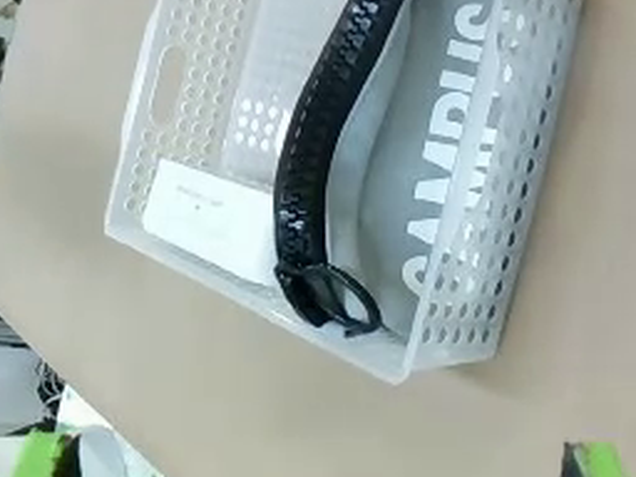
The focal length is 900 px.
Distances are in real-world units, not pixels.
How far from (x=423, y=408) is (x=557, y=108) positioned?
0.553 feet

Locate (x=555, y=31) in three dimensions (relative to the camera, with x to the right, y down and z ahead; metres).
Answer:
(0.112, -0.096, 0.403)

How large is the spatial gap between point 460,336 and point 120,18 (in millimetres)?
488

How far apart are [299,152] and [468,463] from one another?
0.580 feet

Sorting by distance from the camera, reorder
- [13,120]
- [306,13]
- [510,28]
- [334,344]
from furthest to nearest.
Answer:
[13,120] → [306,13] → [334,344] → [510,28]

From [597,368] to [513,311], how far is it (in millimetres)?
55

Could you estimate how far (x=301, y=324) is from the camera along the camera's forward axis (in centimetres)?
43.0

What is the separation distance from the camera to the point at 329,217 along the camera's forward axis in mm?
407

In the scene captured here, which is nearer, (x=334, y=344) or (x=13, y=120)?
(x=334, y=344)

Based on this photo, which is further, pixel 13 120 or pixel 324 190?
pixel 13 120

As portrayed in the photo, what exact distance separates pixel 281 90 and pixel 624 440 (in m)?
0.318

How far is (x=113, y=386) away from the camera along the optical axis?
701 mm

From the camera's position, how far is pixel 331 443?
1.676 feet

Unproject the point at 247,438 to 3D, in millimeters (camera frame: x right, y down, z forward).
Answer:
(-45, 129, 566)

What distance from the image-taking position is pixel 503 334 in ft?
1.413

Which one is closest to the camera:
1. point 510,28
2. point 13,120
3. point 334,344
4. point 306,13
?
point 510,28

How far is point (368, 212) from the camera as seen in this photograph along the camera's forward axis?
41.7cm

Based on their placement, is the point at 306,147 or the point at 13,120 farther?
the point at 13,120

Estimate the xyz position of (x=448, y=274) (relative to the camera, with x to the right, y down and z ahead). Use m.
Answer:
(0.056, 0.016, 0.385)

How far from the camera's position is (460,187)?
370mm

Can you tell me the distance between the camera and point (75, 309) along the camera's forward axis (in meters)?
0.757

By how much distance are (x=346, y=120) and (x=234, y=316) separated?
0.226 m

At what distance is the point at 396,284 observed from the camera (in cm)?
41.8
